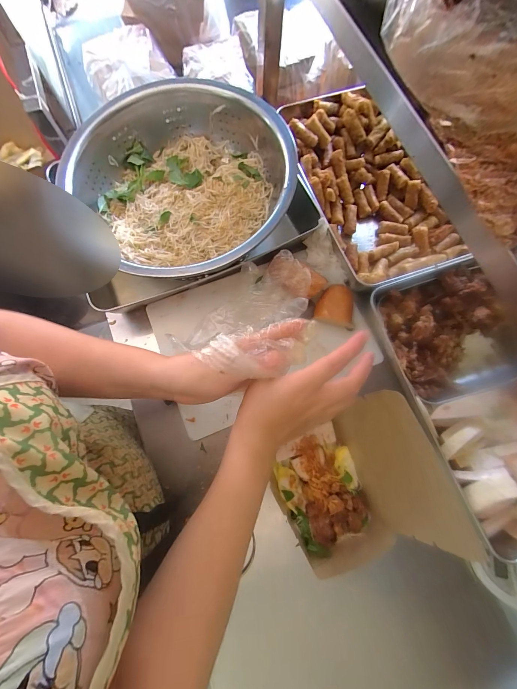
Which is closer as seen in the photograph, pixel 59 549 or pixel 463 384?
pixel 59 549

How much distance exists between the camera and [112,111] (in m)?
0.469

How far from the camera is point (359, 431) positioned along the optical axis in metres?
0.441

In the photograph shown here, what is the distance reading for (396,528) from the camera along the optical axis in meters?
0.387

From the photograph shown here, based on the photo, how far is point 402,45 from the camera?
181 millimetres

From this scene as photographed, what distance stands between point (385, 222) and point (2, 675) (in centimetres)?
67.3

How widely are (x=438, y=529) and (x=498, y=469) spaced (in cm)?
12.8

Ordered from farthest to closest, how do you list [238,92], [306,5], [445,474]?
1. [306,5]
2. [238,92]
3. [445,474]

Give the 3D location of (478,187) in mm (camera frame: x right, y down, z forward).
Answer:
(166, -118, 212)

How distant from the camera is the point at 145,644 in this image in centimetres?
21.7

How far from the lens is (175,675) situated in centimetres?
20.6

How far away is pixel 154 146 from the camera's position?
1.765 ft

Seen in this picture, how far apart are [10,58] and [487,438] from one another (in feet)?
3.127

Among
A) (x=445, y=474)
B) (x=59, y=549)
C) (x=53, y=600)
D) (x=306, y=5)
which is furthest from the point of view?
(x=306, y=5)

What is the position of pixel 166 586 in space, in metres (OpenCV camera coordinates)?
(-0.079, 0.208, 0.241)

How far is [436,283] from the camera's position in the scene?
48.2cm

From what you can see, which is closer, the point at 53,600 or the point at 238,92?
the point at 53,600

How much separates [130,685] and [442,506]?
38.4cm

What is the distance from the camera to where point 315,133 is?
540 millimetres

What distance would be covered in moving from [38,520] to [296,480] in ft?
1.063

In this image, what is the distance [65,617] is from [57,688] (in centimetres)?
2.5

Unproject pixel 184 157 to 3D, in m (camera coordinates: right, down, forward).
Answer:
(-0.142, -0.357, 0.537)

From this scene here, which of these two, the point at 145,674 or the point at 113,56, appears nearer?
the point at 145,674
